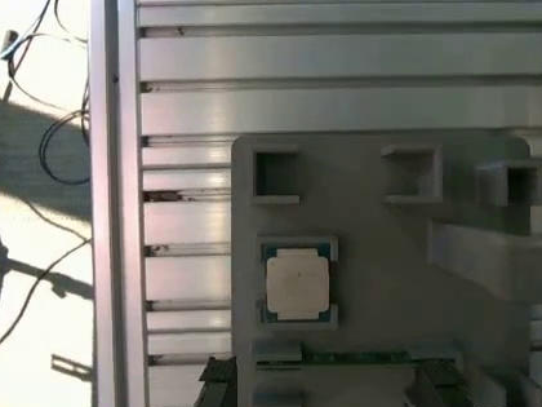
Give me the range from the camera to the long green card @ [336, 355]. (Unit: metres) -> 0.368 metres
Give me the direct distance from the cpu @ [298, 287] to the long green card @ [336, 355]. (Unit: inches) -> 2.3 inches
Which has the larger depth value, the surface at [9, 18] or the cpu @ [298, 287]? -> the surface at [9, 18]
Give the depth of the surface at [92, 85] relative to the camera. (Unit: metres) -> 0.373 metres
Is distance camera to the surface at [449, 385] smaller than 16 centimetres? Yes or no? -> yes
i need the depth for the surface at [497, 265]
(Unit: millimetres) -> 232 millimetres
